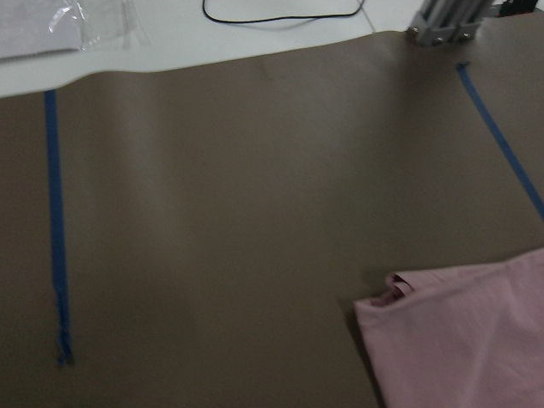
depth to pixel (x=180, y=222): 0.321 meters
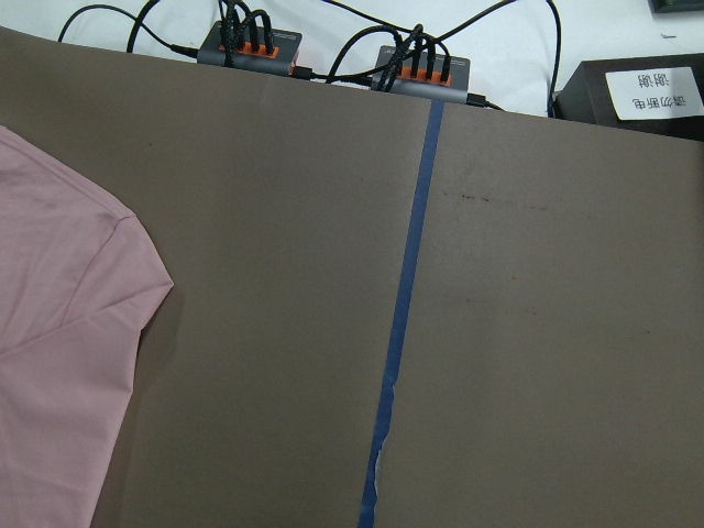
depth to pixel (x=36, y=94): 0.409 meters
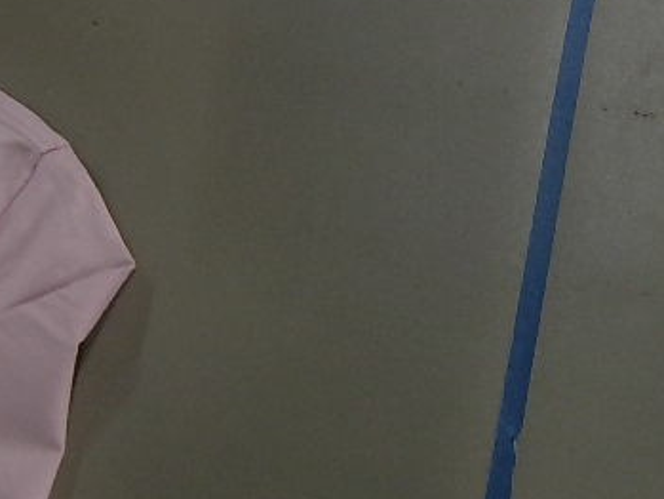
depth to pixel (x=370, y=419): 0.354 meters
